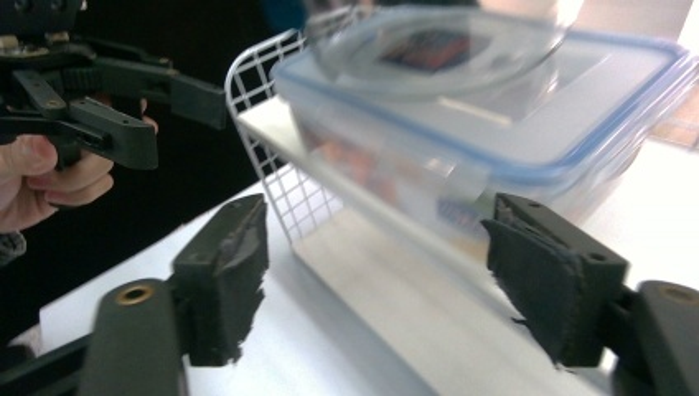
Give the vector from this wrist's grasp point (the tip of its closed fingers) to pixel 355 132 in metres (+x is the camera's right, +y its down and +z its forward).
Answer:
(-0.006, -0.039, 0.067)

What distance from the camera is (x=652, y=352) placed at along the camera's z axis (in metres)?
0.058

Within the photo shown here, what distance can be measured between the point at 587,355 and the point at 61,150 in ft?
0.992

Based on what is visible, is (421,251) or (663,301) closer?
(663,301)

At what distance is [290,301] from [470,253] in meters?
0.294

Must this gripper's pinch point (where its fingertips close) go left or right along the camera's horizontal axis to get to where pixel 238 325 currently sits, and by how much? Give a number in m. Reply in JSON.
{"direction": "left", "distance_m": 0.033}

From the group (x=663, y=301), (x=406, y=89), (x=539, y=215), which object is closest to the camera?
(x=663, y=301)

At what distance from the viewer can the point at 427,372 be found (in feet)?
1.048

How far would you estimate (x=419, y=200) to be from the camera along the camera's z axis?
175mm

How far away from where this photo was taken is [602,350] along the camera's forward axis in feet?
0.242

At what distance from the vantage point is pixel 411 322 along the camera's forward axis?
1.171 ft

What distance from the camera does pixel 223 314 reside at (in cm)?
7.1

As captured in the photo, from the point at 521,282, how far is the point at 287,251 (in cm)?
41.2

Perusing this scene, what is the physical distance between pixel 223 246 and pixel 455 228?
0.388ft

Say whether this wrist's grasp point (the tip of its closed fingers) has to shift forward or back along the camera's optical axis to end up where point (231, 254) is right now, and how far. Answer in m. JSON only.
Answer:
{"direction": "back", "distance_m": 0.036}

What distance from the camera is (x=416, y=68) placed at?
186 mm

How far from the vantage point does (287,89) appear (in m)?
0.217

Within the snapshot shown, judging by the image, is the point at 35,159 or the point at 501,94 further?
the point at 35,159

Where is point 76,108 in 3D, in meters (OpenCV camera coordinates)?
(-0.127, -0.042, 0.166)

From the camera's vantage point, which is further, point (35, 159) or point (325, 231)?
point (325, 231)

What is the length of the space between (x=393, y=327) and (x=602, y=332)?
30.3cm

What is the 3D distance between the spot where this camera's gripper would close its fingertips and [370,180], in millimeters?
104

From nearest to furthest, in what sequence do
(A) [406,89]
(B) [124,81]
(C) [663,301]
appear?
(C) [663,301] < (A) [406,89] < (B) [124,81]

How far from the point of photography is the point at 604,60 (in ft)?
0.541

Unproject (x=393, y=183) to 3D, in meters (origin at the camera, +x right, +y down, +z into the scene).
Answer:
(0.024, -0.007, 0.192)

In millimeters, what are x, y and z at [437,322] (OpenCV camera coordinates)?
(87, 123, 351)

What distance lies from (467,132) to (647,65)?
9.2 cm
